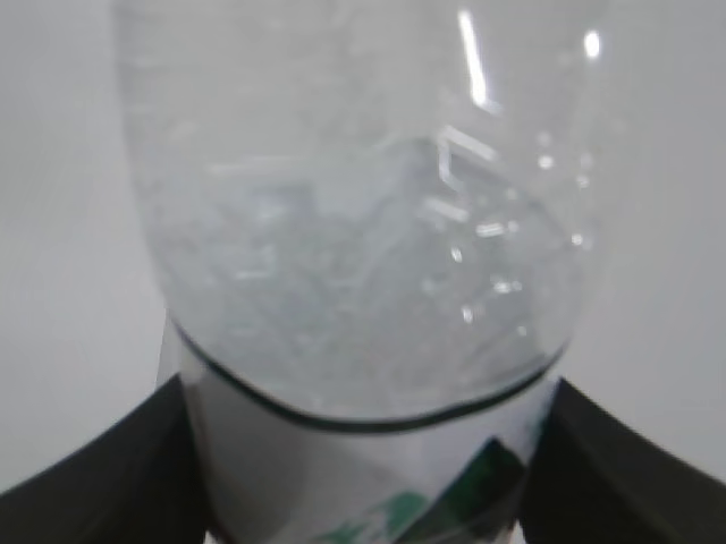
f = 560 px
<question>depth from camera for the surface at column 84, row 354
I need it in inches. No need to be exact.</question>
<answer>12</answer>
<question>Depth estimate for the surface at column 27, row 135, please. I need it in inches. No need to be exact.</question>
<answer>13</answer>
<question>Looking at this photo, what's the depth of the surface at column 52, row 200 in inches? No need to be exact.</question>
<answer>13</answer>
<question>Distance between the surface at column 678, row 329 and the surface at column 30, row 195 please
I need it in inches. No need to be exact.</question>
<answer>15</answer>
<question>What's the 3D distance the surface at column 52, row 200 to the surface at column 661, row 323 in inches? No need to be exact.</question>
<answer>14</answer>
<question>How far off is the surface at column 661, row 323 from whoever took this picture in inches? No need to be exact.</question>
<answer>13</answer>
